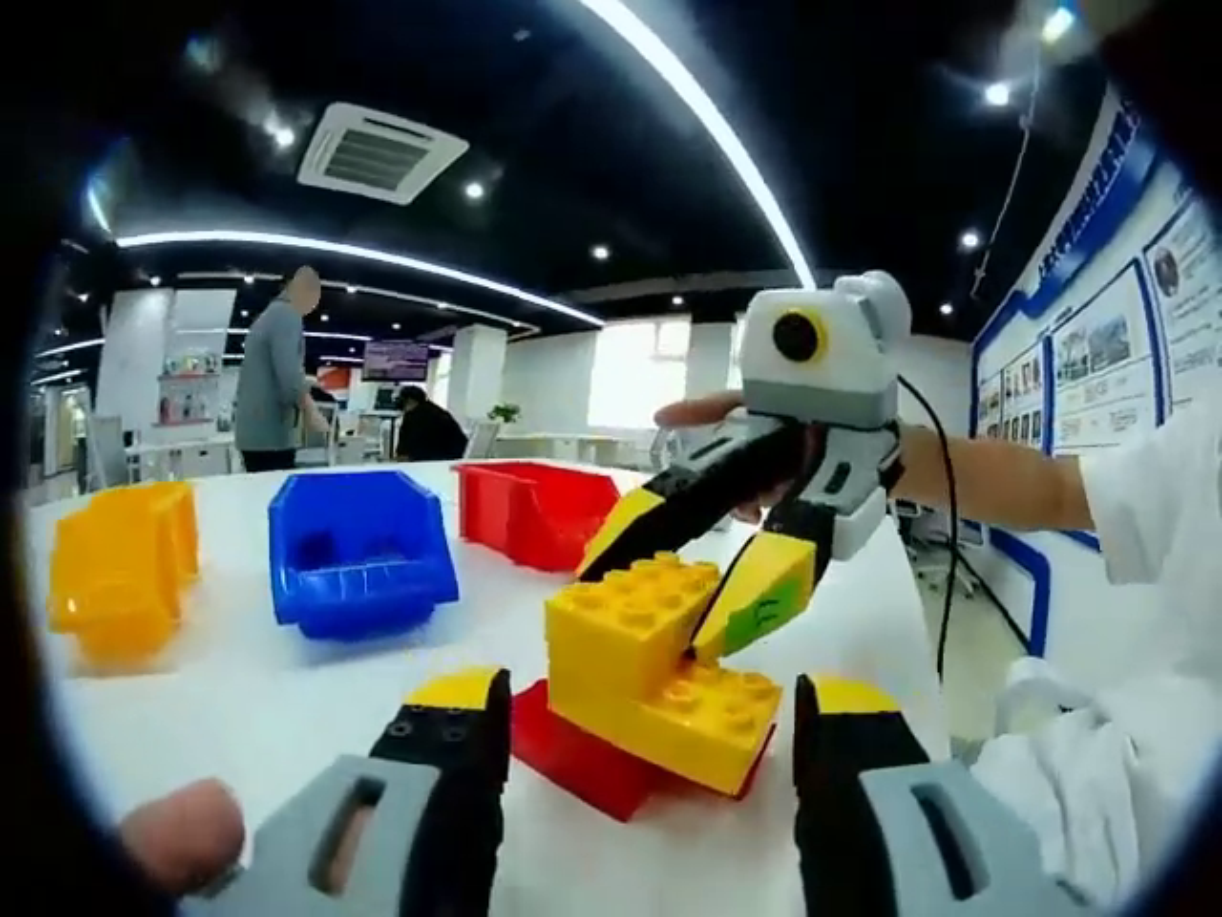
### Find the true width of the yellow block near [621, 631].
1.5 inches.

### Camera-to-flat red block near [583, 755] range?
4.6 inches.

